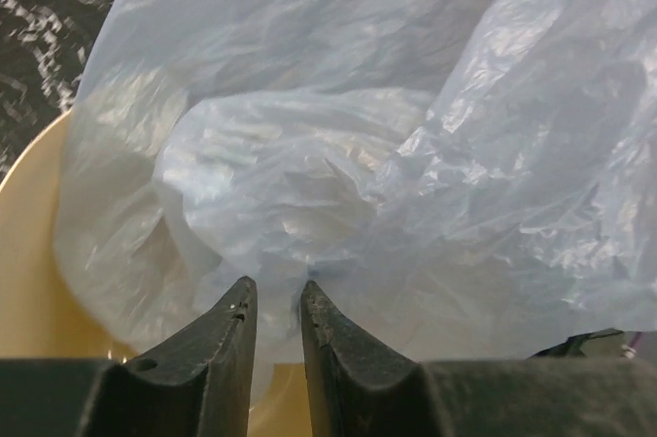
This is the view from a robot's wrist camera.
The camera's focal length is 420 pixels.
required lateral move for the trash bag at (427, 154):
Right
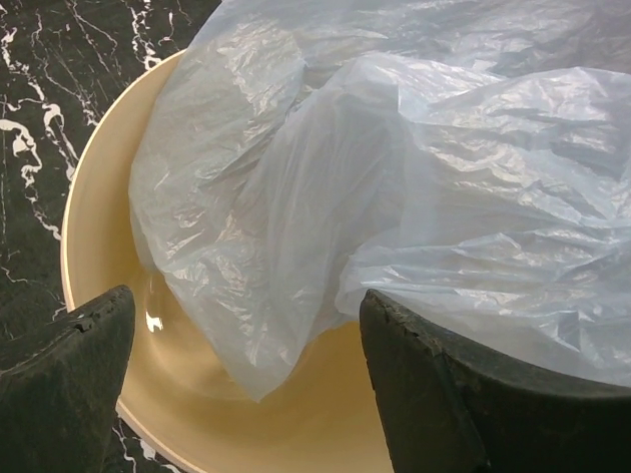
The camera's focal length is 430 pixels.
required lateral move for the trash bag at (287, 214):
Right
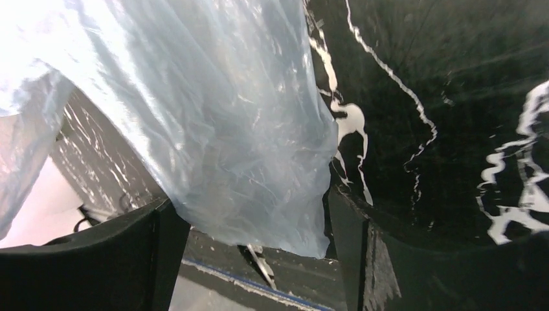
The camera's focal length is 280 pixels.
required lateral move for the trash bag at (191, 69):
Left
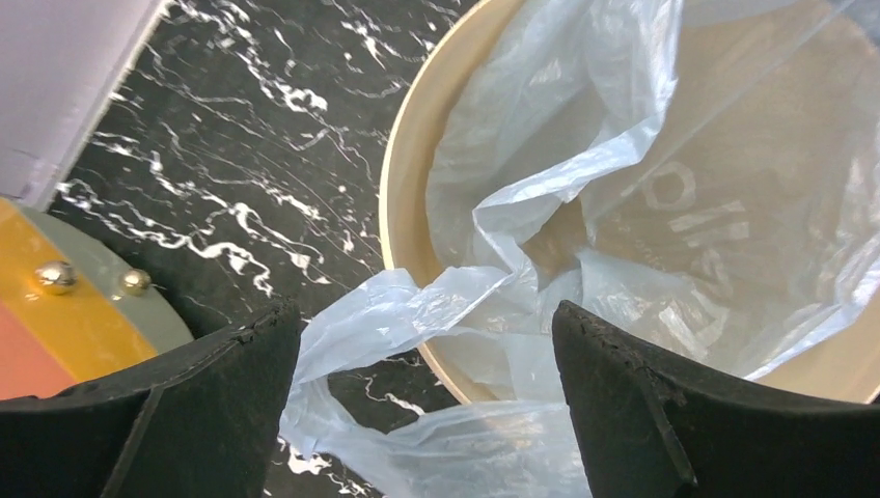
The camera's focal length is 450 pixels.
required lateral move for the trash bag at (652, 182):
Right
